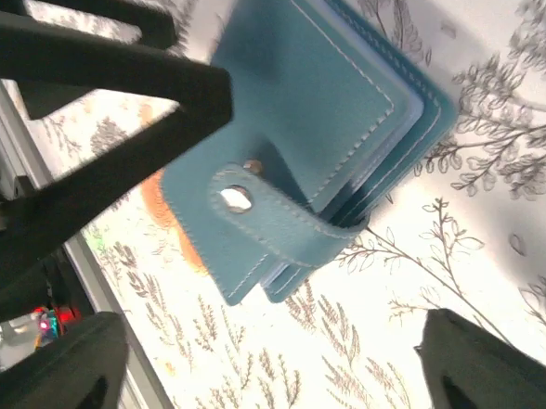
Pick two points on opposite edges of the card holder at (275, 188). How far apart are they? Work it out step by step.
Actual size ≈ 10.3 cm
Edges: (188, 237), (370, 26)
Apparent size = √((370 - 188)² + (237 - 26)²) = 279 px
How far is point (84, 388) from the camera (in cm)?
7.8
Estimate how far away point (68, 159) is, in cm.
31.6
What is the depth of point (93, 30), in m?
0.244
